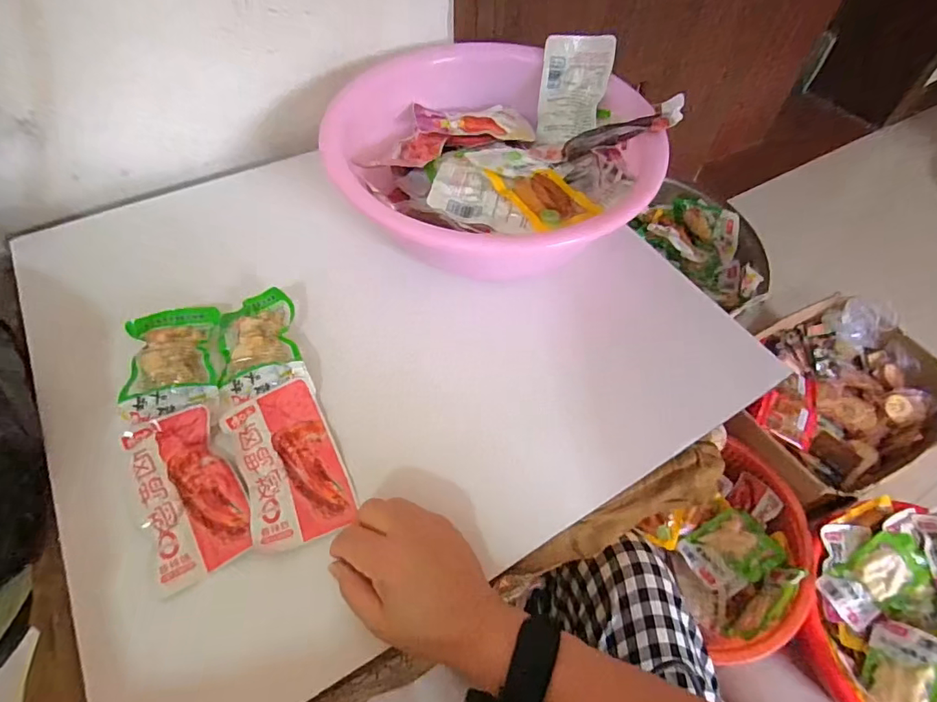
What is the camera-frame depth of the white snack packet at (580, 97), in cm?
57.7
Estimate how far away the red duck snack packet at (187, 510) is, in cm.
38.0
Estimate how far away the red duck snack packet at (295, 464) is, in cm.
40.7
